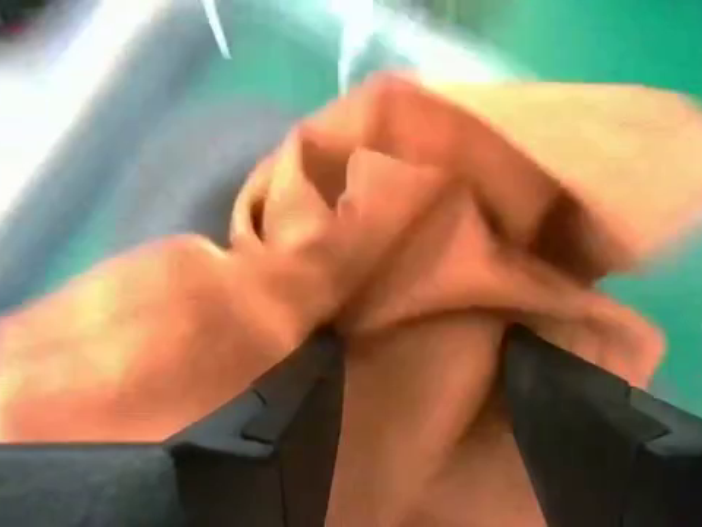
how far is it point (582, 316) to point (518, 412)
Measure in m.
0.023m.
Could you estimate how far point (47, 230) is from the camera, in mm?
235mm.
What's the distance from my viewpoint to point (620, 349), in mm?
88mm.
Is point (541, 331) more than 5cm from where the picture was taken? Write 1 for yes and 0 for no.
1
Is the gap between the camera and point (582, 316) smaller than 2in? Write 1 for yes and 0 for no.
0
